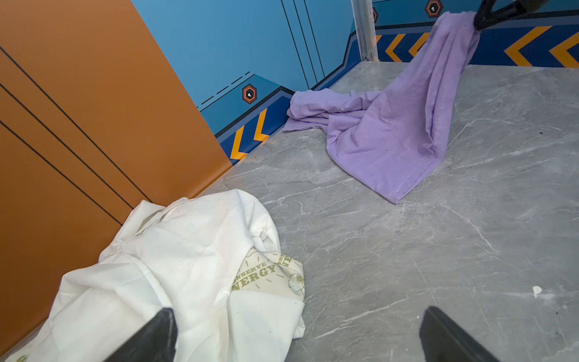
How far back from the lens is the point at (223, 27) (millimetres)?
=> 577 millimetres
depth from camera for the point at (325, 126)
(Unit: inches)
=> 24.7 inches
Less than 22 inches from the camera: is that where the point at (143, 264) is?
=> Yes
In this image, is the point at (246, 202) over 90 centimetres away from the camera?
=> No
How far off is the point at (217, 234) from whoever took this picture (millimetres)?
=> 397 millimetres
